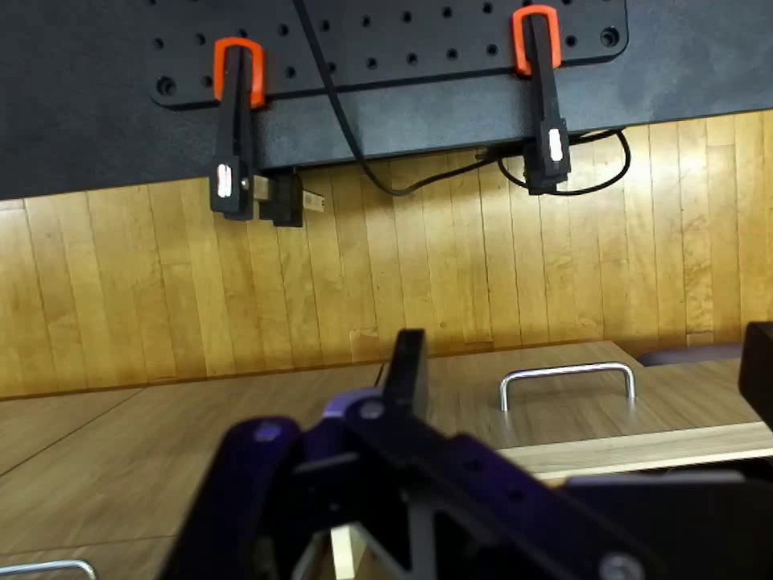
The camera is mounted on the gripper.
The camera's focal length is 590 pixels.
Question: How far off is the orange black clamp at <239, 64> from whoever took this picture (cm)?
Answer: 35.0 centimetres

